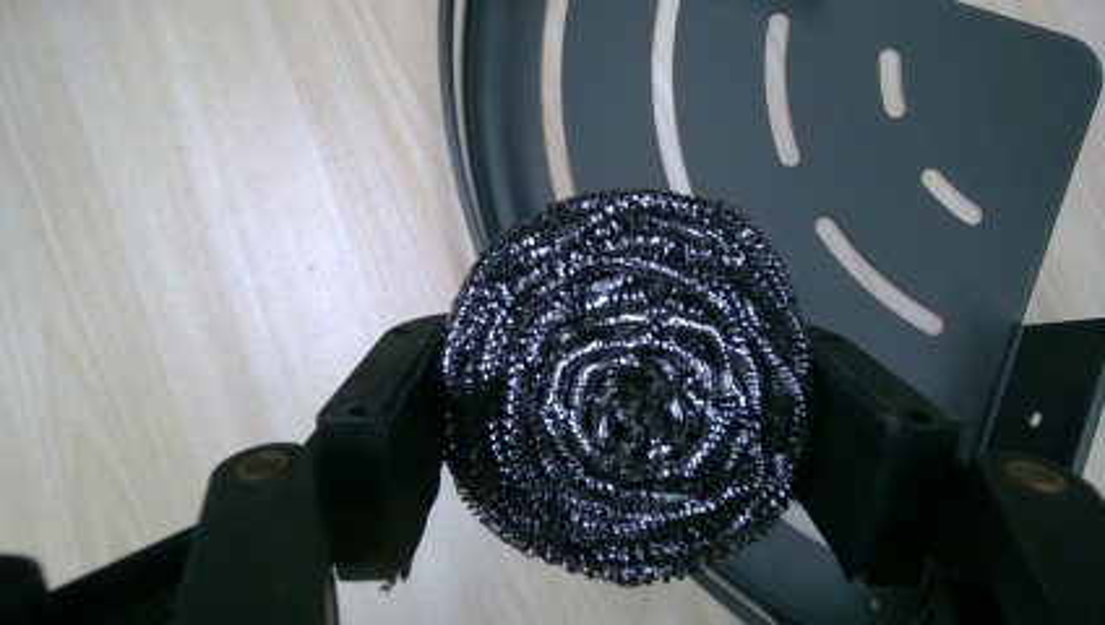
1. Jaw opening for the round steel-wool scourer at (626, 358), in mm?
45 millimetres.
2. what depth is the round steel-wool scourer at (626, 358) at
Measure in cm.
7 centimetres.
